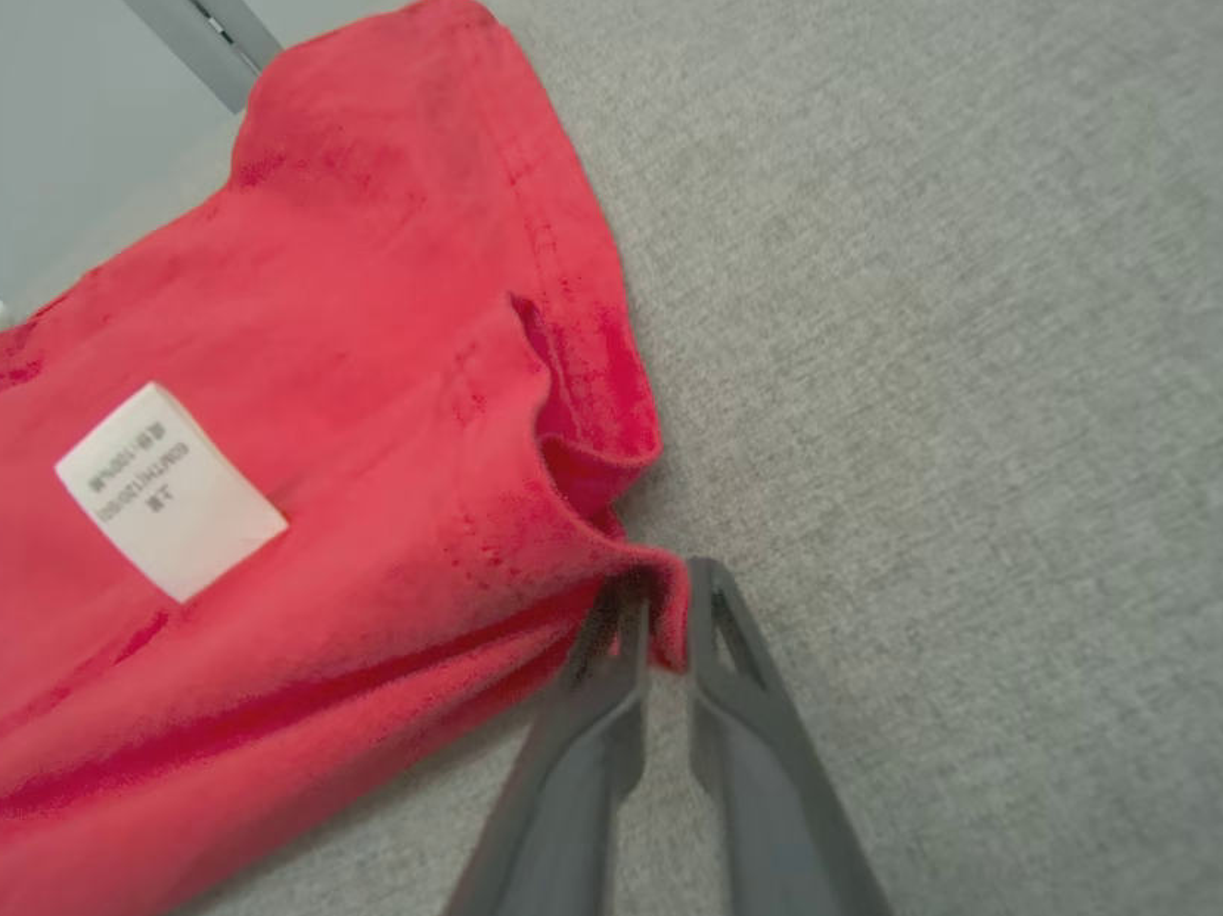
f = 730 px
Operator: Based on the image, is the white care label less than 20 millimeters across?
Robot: No.
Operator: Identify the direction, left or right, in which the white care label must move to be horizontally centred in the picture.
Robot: right
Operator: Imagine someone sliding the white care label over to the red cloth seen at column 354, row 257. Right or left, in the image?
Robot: right
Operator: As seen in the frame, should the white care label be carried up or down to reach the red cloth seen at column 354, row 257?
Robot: up
